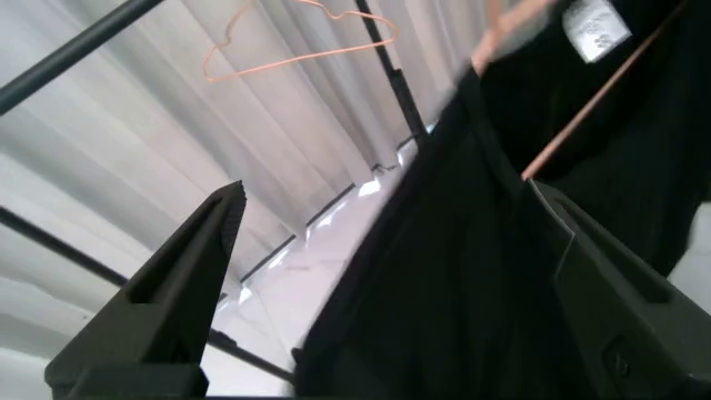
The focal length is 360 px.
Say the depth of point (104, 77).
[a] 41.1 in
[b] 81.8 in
a
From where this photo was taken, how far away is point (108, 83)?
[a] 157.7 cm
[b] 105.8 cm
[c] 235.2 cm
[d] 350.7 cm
b
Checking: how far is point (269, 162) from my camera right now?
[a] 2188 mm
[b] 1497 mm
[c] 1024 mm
b
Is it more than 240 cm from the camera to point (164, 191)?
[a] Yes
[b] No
b
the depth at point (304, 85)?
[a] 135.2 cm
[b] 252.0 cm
a
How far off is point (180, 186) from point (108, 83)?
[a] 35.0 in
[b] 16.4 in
b
